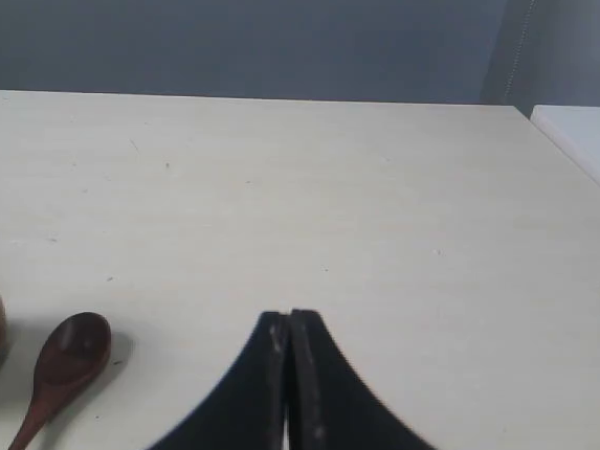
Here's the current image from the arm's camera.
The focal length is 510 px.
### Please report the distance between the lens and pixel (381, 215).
46.8 centimeters

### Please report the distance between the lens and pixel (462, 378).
32.8 centimeters

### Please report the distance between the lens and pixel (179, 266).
39.5 centimeters

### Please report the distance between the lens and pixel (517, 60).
95.2 centimeters

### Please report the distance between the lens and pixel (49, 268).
38.4 centimeters

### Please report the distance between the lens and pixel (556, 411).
31.3 centimeters

